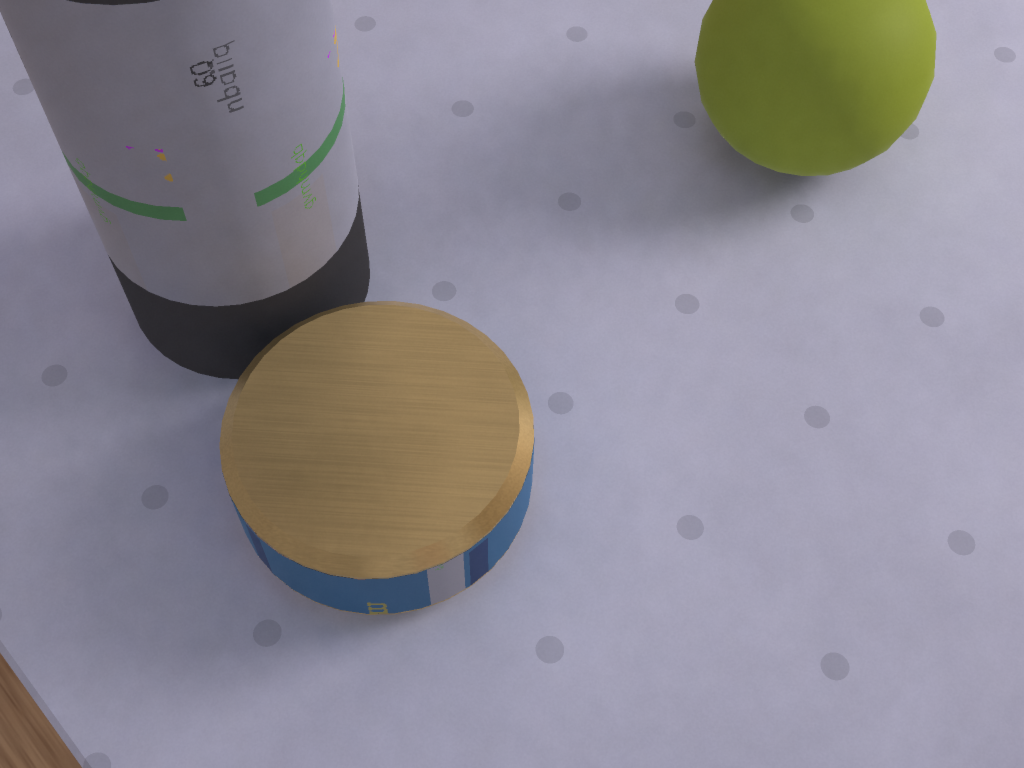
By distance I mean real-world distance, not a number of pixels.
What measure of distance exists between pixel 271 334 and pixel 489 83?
137 mm

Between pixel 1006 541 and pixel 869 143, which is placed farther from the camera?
pixel 869 143

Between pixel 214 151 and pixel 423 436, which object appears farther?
pixel 423 436

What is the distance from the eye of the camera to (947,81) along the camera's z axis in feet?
1.498

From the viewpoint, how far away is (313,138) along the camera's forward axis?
32.5cm

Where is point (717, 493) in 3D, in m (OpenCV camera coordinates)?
(0.060, 0.032, 0.374)

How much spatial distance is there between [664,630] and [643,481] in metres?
0.046

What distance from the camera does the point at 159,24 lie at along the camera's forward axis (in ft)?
0.880

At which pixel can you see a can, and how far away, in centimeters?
(379, 456), 33.9 centimeters

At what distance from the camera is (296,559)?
32.8 centimetres

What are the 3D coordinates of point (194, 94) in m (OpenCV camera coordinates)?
(-0.071, -0.065, 0.287)

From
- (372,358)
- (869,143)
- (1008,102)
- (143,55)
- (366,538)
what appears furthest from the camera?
(1008,102)

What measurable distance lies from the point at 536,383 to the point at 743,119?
10.5 cm

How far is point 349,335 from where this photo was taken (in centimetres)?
35.9

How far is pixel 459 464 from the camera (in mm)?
338

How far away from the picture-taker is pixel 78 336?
0.399 metres

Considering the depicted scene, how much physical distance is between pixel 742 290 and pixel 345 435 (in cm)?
14.3

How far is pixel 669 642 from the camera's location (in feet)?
1.151
